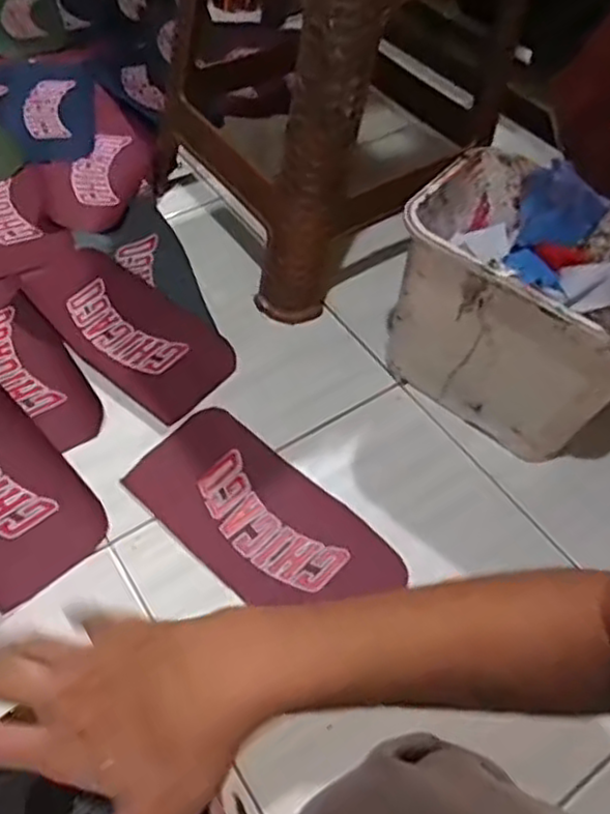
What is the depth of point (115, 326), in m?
0.93
